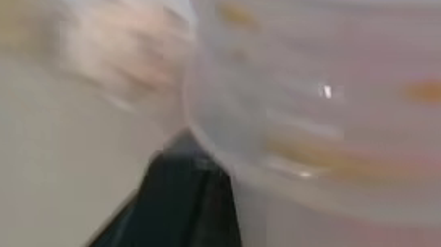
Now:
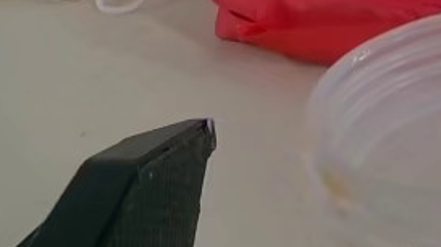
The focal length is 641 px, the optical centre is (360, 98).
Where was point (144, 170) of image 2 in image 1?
on the gripper
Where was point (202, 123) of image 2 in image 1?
on the gripper
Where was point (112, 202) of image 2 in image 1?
on the gripper
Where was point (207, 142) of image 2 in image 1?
on the gripper
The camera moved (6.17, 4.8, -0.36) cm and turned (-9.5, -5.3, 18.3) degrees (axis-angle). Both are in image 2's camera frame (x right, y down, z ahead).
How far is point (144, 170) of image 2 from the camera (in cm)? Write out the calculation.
Same point in image 1: it moves with the camera, so can't triangulate
Estimated depth: about 7.3 cm
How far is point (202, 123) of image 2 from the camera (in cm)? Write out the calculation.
Same point in image 1: it moves with the camera, so can't triangulate
Estimated depth: about 9.8 cm
